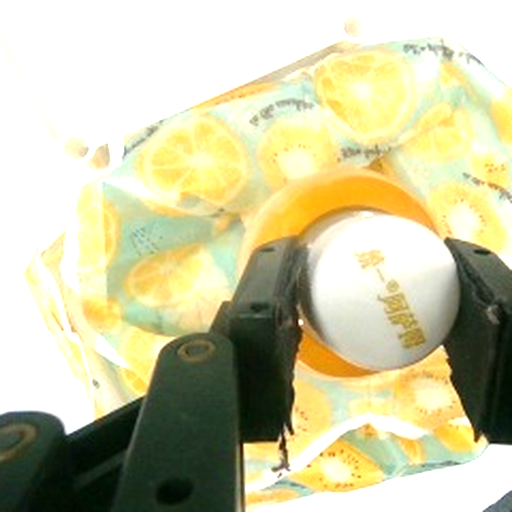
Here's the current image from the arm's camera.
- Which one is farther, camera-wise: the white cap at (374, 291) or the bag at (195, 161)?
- The bag
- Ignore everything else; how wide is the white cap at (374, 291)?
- 2.9 cm
